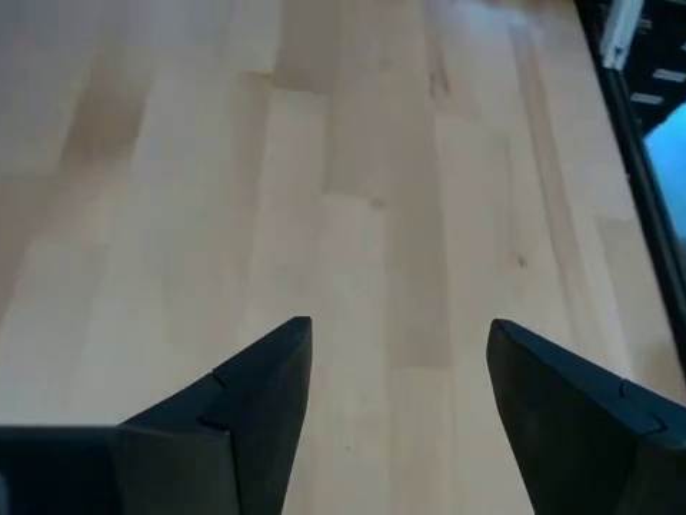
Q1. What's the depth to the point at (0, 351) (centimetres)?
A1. Roughly 27 cm.

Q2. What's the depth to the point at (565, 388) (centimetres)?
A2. Roughly 7 cm.

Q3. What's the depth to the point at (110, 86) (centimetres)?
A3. Roughly 37 cm.

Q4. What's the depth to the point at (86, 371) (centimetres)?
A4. Roughly 28 cm.

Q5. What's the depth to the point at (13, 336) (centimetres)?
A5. Roughly 28 cm.

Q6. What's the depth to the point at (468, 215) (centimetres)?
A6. Roughly 37 cm.

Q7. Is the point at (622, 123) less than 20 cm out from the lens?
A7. No.

